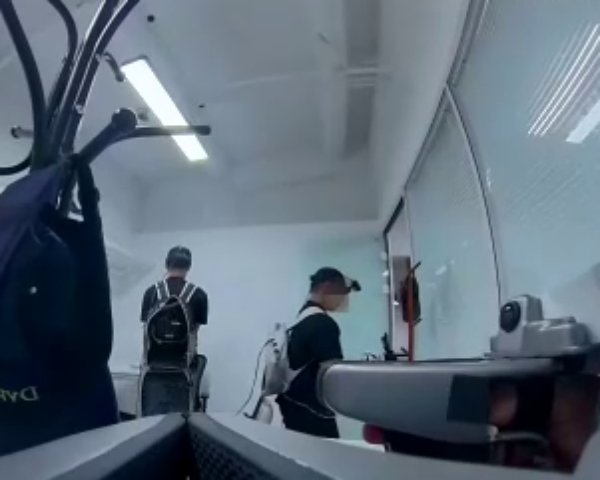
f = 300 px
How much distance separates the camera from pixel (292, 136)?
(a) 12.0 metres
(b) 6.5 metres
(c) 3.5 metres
c
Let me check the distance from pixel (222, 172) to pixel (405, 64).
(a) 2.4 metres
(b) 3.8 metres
a
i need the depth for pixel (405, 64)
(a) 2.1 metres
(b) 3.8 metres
a
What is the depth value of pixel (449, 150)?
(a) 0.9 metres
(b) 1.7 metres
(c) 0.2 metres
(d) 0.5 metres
b
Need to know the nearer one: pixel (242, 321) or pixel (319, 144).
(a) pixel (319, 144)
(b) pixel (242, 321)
b
